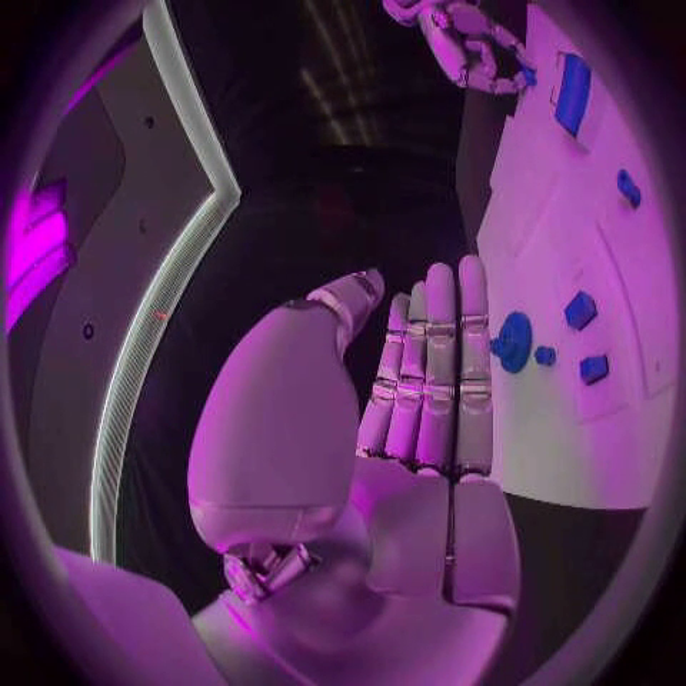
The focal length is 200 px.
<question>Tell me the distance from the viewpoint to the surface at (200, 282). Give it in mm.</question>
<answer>1259</answer>
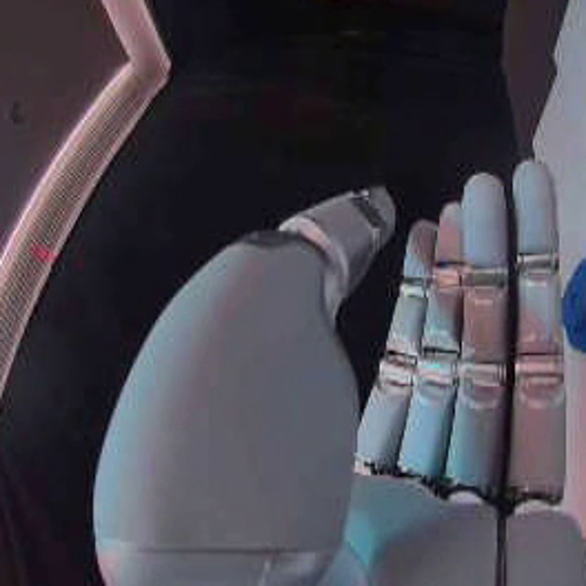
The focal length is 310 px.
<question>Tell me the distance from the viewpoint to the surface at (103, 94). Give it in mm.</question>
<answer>1401</answer>
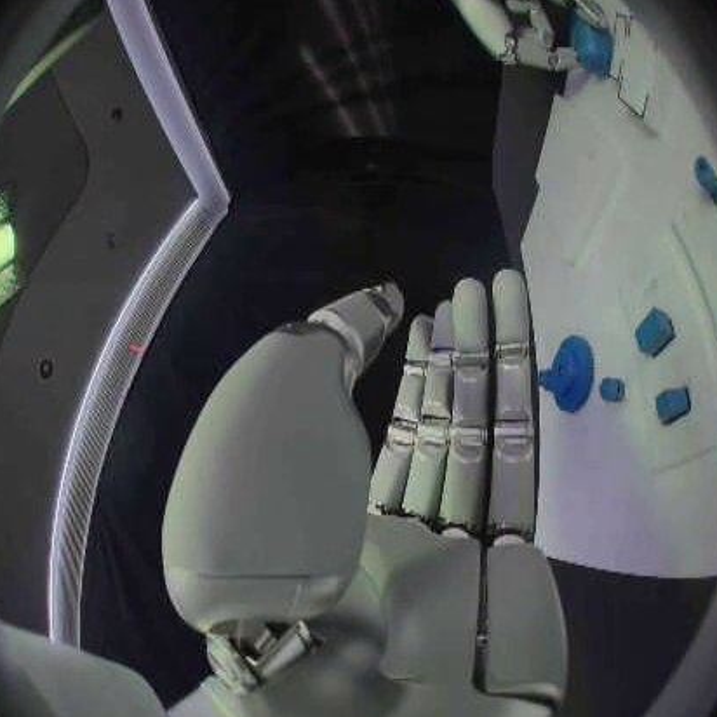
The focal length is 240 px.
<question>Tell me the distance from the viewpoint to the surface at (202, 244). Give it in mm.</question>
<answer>1452</answer>
